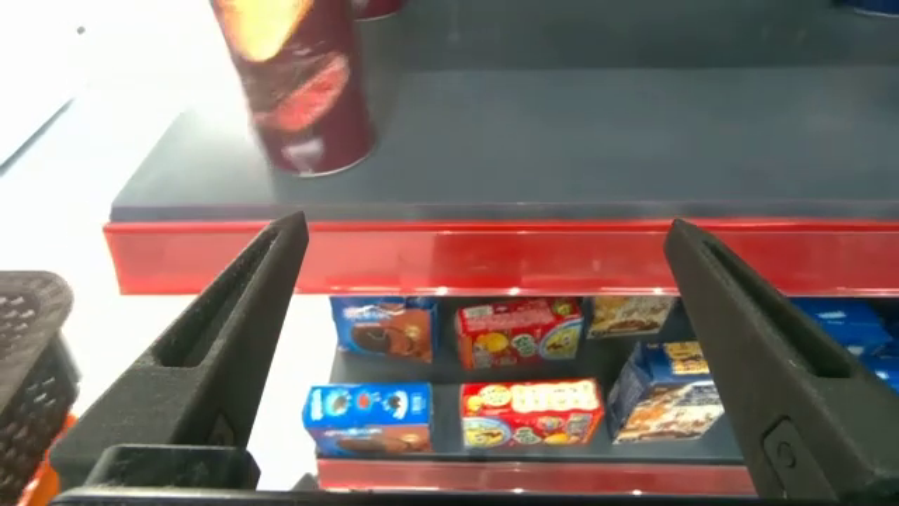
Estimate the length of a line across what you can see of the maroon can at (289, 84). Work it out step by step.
Actual span: about 5.7 cm
Endpoints: (244, 91), (360, 74)
Span in pixels = sqrt((360 - 244)^2 + (91 - 74)^2) = 117 px
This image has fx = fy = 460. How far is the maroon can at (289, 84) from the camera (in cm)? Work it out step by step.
Distance = focal length * actual span / span in pixels = 460 * 5.7 / 117 = 22.4 cm
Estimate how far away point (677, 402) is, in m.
0.48
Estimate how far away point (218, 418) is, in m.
0.08
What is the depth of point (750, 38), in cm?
34.8
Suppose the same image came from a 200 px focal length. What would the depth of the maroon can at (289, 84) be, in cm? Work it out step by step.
Distance = focal length * actual span / span in pixels = 200 * 5.7 / 117 = 9.7 cm
